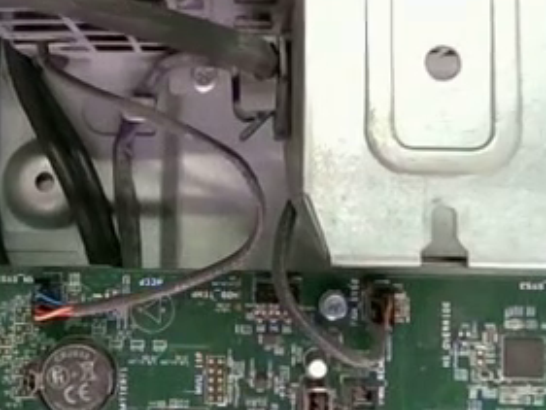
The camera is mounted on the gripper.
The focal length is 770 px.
The camera is separated from the spot at (341, 189) by 13.6cm.
From the viewpoint of this photo, the spot at (306, 61) is 13.7cm away.
Looking through the camera, the spot at (420, 6) is about 13.7cm away.
In this photo, of the spot at (370, 84) and the spot at (517, 307), the one closer to the camera is the spot at (370, 84).
The spot at (414, 123) sits 13.7cm from the camera.
The camera is separated from the spot at (113, 269) by 21.4cm.
